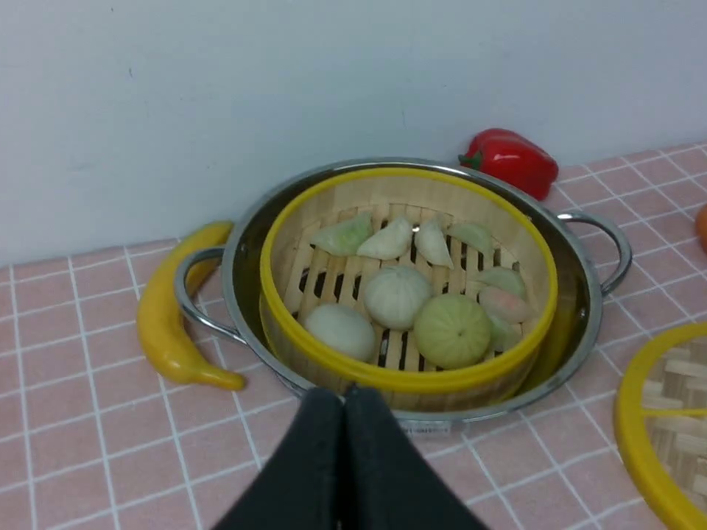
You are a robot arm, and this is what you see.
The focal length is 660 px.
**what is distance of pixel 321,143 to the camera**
roughly 0.597 m

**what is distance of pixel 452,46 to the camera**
roughly 0.581 m

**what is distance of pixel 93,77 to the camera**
roughly 0.479 m

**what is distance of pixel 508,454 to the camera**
roughly 0.467 m

